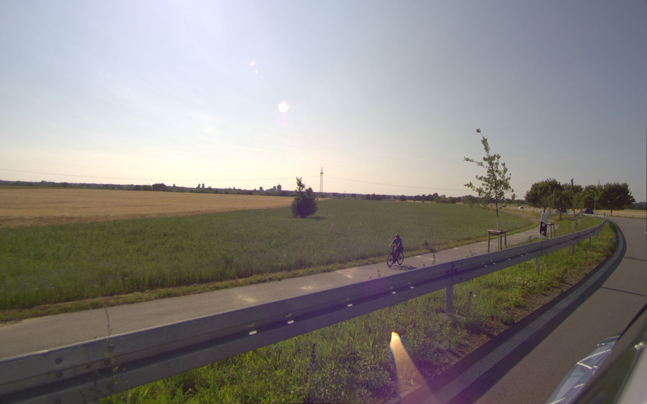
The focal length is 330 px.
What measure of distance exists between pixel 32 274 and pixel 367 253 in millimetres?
15624

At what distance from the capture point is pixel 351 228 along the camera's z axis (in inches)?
1467

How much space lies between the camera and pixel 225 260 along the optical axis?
47.8 feet

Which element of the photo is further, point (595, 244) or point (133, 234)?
point (133, 234)

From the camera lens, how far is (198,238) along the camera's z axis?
21.6 metres

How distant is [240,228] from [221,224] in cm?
501

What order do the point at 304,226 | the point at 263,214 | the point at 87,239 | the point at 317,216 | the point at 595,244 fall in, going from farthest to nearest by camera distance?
the point at 317,216, the point at 263,214, the point at 304,226, the point at 87,239, the point at 595,244

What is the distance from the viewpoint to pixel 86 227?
2546 cm

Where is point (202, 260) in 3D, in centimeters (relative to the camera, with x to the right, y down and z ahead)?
(-511, 264, 1465)

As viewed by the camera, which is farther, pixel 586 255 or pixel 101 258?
pixel 101 258

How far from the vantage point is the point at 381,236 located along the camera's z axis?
3064 cm

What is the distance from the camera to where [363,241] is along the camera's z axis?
2509 centimetres

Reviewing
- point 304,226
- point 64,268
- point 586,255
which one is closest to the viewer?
point 586,255

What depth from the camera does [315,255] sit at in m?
17.8

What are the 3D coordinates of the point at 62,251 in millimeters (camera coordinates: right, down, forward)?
(-12123, 2434, 15771)

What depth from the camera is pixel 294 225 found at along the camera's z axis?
37.0 meters

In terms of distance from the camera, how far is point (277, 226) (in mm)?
33747

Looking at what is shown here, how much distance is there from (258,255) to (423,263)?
31.4 ft

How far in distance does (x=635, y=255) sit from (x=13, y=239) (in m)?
27.9

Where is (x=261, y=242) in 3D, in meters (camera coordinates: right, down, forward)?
(-3.86, 2.86, 22.34)

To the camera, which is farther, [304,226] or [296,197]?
[296,197]

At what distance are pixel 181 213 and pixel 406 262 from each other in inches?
1476

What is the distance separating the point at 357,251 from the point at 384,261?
1.65 meters
